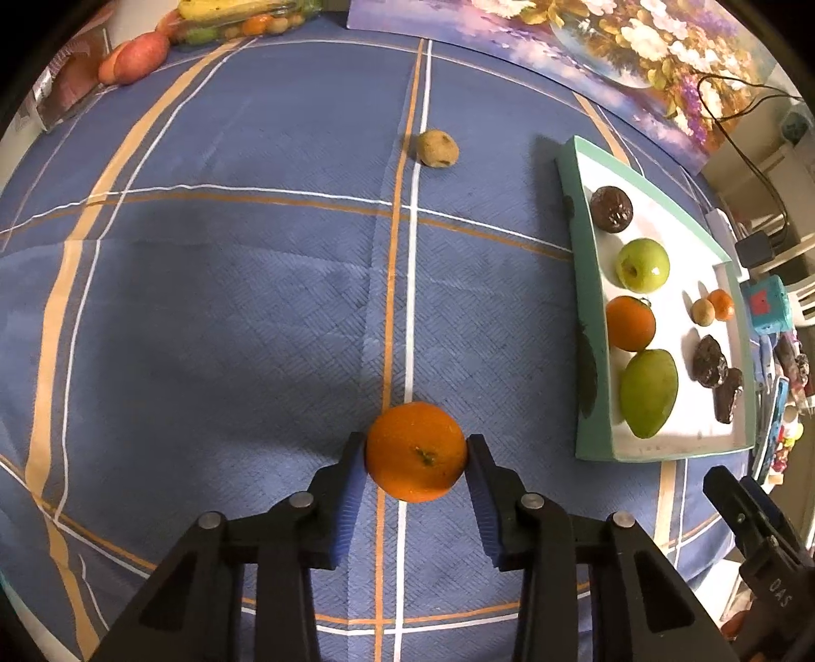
* **the round orange near (417,446) span across (cm):** 3.6
* **range the round orange near (417,446) to the small knobbly tan fruit near (437,150) (cm):** 15.5
* **nearer the camera, the small knobbly tan fruit near (437,150) or the round orange near (417,446):** round orange
